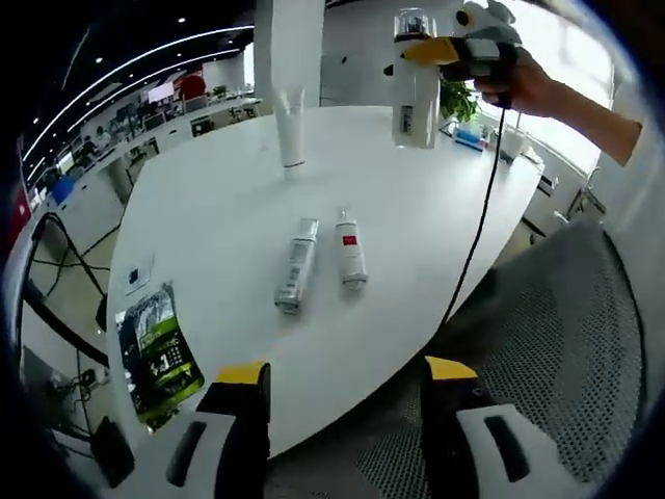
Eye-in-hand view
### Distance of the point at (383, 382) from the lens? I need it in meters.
About 0.164 m

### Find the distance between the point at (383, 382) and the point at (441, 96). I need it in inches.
About 46.0 in

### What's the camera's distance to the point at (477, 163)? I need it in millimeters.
About 562 mm

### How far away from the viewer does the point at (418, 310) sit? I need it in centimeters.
About 21.3 cm

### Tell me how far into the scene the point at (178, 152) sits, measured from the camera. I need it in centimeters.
About 58.1 cm

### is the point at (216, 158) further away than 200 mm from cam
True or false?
True

